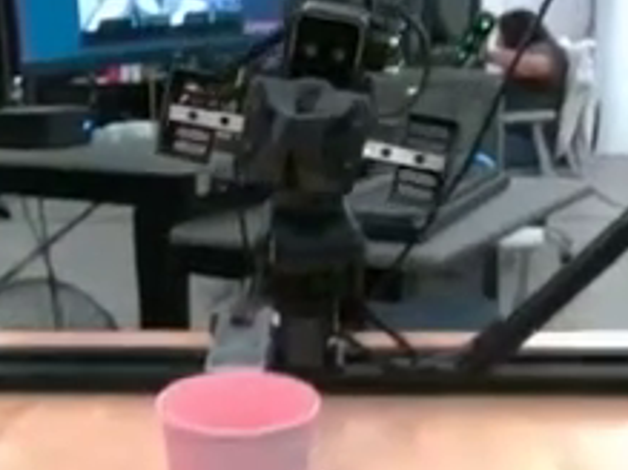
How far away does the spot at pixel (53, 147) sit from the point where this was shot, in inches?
52.0 in
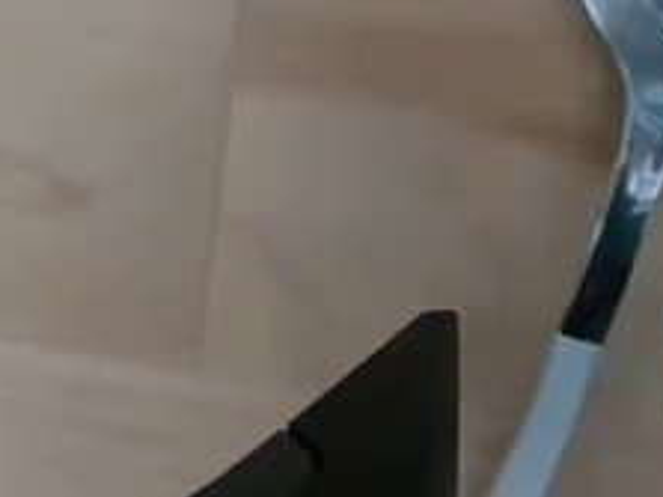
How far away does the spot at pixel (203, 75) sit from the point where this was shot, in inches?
4.5 in
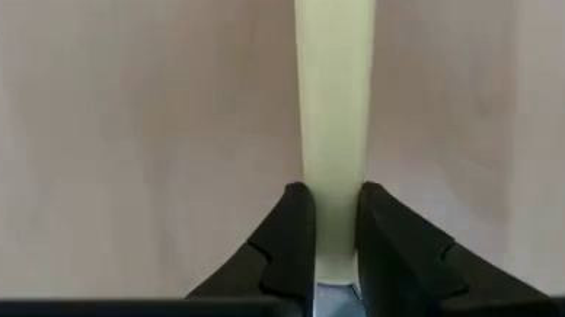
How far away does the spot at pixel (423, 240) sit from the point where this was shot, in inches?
3.0 in
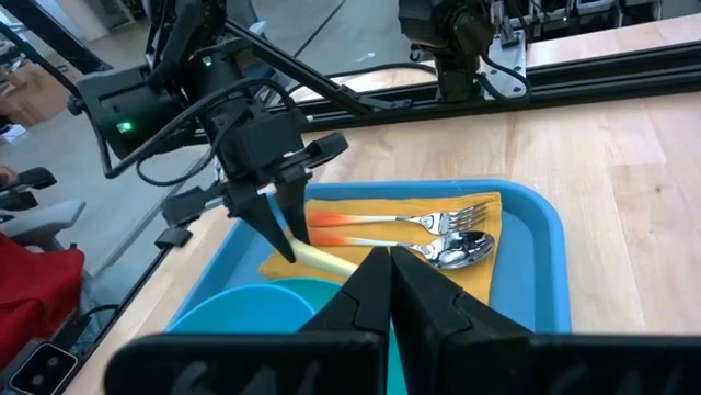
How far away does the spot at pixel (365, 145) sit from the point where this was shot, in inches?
20.1 in
